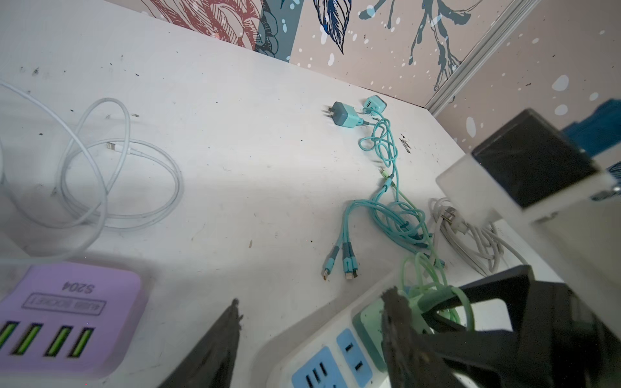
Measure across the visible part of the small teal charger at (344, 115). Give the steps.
Physical span ≈ 5.9 cm
Edge pixels: (334, 103), (353, 127)
Apparent span = √((353 − 334)² + (127 − 103)²) = 31 px
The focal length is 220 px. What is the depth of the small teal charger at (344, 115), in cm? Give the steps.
Depth = focal length × physical span / apparent span = 220 × 5.9 / 31 = 41.9 cm
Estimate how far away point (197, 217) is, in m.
0.21
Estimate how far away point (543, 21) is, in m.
0.56
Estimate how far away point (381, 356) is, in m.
0.17
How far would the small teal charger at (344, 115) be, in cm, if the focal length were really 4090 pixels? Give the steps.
Depth = focal length × physical span / apparent span = 4090 × 5.9 / 31 = 778.4 cm
